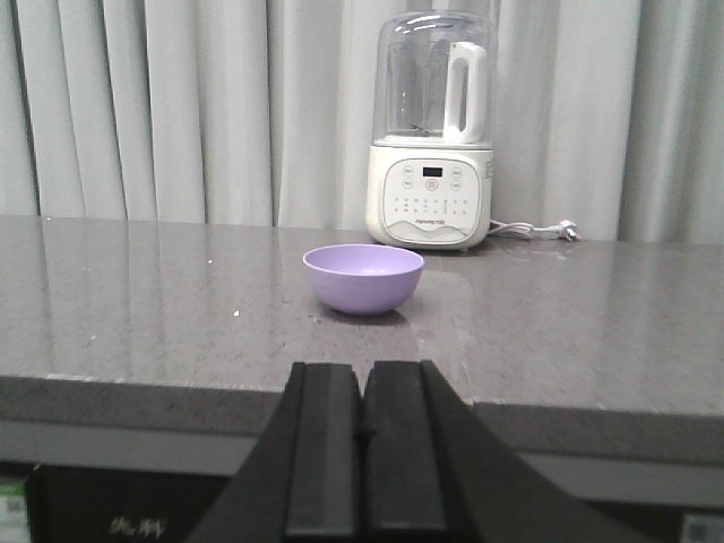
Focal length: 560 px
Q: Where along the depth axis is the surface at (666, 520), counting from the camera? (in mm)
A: 461mm
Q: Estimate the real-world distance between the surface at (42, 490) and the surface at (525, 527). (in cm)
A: 54.8cm
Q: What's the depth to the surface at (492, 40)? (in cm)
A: 86.3cm
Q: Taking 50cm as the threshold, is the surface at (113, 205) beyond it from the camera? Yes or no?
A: yes
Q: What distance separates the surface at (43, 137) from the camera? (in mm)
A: 1075mm
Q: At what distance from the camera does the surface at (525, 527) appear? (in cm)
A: 6.6cm
